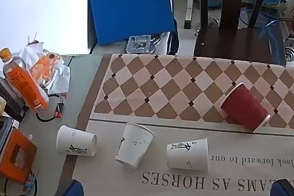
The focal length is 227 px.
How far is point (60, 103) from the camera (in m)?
0.62
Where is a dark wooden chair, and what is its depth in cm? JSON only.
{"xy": [229, 11], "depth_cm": 122.7}
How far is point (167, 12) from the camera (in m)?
1.18
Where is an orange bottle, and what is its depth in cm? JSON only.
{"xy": [24, 82], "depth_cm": 50.1}
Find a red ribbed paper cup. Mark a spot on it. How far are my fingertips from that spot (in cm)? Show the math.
Where the fingertips would meet: at (174, 173), depth ~ 13.1 cm
Red ribbed paper cup: at (244, 108), depth ~ 53.2 cm
Ahead = object depth - fingertip depth = 53.2 - 13.1 = 40.1 cm
Right of the fingertips ~ 16.8 cm
Down from the fingertips ~ -4.9 cm
Total distance = sqrt(ahead**2 + right**2 + down**2) = sqrt(40.1**2 + 16.8**2 + (-4.9)**2) = 43.8 cm
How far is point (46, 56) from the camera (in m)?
0.67
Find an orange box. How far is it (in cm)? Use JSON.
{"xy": [17, 156], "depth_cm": 46.0}
